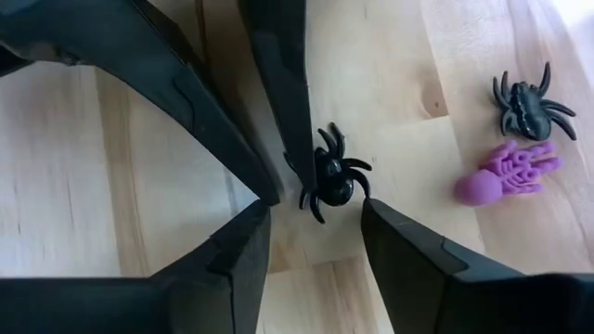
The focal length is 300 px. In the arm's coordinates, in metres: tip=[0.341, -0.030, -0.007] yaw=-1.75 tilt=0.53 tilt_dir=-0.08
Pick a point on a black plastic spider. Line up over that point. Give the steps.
Black plastic spider: pixel (333, 176)
Spot straight below the gripper: (322, 216)
Offset right in the picture ≈ 0.004 m
Offset up in the picture ≈ 0.014 m
Picture right, in the arm's axes = (cos(yaw), sin(yaw)) = (cos(-1.75), sin(-1.75)) = (-0.178, -0.984)
Picture up, in the arm's axes = (-sin(yaw), cos(yaw)) = (0.984, -0.178)
Move = offset right * picture right + offset up * picture up = 0.004 * (-0.178, -0.984) + 0.014 * (0.984, -0.178) = (0.013, -0.006) m
Target = tip + move = (0.341, -0.030) + (0.013, -0.006) = (0.354, -0.036) m
Length of the move = sqrt(0.013^2 + (-0.006)^2) = 0.014 m
Lined up before moving (within 0.02 m)? 0.014 < 0.02, so yes
